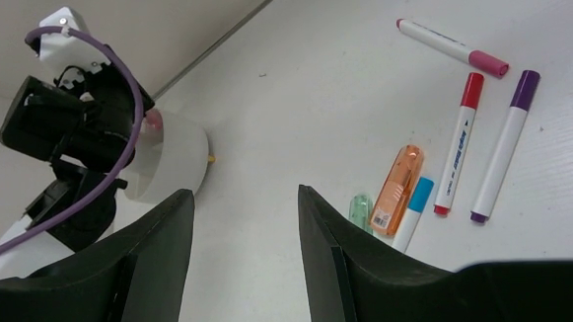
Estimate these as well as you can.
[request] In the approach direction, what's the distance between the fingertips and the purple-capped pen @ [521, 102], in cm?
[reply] 13.3
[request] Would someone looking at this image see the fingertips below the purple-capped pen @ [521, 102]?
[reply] yes
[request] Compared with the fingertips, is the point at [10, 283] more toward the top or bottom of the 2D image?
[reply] bottom
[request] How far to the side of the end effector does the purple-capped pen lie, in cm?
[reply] right by 20.6
